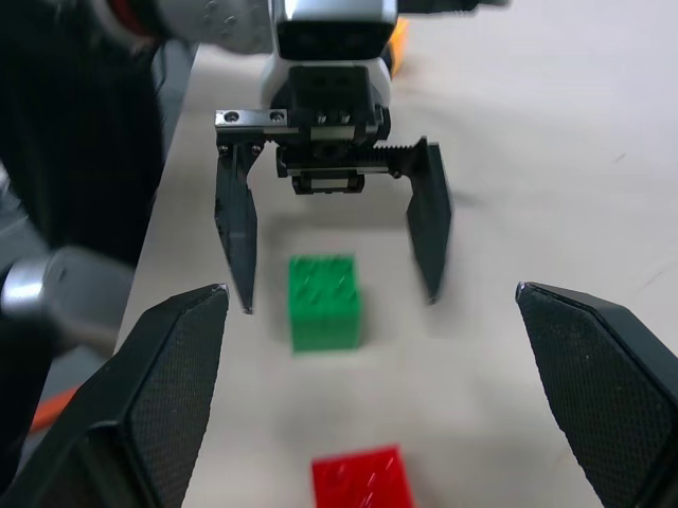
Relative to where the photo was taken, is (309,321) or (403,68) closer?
(309,321)

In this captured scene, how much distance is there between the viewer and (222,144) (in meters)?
0.187

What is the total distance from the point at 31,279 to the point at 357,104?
1.053 ft

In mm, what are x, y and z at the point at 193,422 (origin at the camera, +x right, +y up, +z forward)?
(-26, -31, 76)

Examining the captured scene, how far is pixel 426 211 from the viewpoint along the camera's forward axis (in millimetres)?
203

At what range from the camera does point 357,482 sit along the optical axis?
5.13 inches

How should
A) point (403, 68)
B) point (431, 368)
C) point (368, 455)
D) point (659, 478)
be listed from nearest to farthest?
point (659, 478), point (368, 455), point (431, 368), point (403, 68)

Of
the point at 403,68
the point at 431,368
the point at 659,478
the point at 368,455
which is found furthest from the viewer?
the point at 403,68

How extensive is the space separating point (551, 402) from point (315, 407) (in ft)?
0.361

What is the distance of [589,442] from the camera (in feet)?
0.243

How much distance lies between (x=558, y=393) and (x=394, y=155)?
5.99 inches

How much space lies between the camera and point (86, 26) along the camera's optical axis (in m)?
0.260

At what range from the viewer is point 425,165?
0.207 m

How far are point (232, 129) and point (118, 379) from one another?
13.9 centimetres

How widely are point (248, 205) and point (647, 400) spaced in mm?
161

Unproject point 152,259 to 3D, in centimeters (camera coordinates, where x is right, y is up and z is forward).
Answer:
(-10.0, -0.3, 22.7)

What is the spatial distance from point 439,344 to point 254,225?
0.102 m

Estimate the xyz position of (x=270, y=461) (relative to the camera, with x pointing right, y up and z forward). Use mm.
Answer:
(-24, -79, 158)

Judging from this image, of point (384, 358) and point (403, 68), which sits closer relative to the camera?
point (384, 358)

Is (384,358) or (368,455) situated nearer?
(368,455)

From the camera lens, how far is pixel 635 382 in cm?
6.4

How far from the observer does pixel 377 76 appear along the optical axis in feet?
0.639

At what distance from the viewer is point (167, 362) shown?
6.8cm
